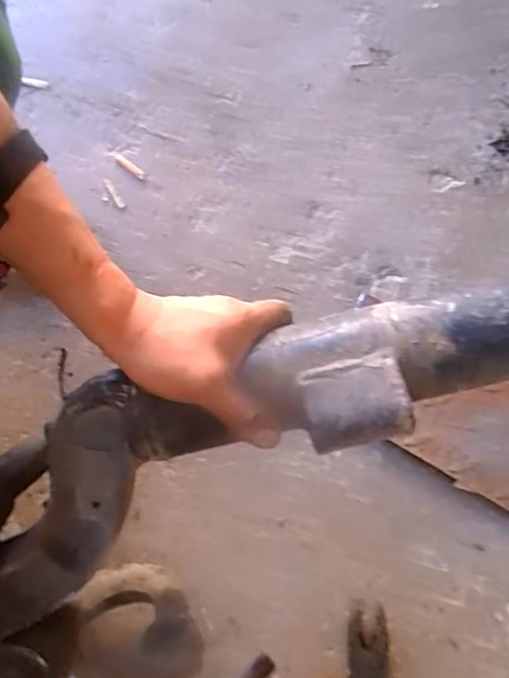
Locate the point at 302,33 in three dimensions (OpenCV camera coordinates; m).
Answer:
(0.057, -0.363, 0.666)

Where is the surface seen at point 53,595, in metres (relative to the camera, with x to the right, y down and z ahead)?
(-0.138, 0.174, 0.400)

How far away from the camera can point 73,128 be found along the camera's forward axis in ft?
2.014

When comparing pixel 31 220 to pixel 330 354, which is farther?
pixel 330 354

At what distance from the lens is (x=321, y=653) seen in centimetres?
50.1

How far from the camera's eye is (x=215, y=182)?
61.2 centimetres

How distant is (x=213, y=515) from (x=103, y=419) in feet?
0.633

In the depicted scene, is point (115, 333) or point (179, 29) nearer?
point (115, 333)

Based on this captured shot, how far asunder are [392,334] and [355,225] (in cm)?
26.6

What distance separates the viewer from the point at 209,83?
636mm

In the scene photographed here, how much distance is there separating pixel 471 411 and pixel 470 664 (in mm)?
209

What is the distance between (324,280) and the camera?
23.26 inches

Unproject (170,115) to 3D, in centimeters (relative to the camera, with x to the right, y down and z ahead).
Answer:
(-9.4, -25.0, 62.5)

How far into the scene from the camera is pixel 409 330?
0.373 meters

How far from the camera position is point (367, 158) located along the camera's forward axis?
631 millimetres

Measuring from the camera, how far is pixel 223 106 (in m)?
0.634

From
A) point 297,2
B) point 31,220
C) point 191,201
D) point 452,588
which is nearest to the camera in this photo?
point 31,220

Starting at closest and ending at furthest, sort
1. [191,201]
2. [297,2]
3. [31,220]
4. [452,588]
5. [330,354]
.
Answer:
[31,220], [330,354], [452,588], [191,201], [297,2]

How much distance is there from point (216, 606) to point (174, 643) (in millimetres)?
119

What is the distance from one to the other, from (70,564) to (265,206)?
0.385m

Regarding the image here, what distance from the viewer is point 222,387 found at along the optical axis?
347 millimetres

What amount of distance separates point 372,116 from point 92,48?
328 mm
